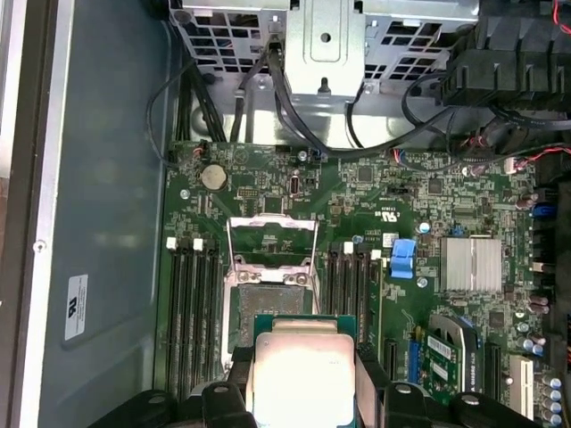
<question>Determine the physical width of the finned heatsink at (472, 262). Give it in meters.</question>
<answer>about 0.05 m</answer>
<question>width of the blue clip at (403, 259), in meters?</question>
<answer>about 0.02 m</answer>
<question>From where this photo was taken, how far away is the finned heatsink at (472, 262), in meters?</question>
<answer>about 0.27 m</answer>
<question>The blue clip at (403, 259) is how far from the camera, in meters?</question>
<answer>about 0.28 m</answer>
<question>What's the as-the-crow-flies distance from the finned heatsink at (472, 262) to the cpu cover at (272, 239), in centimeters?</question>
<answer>about 16 cm</answer>
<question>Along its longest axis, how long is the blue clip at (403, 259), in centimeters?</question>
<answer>about 3 cm</answer>
